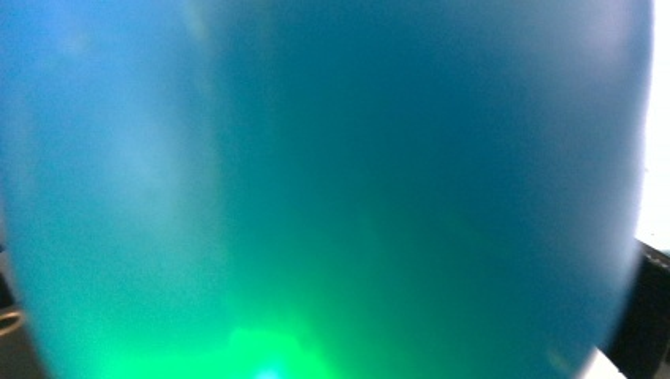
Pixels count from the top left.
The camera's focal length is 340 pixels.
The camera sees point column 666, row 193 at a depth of 17.8cm.
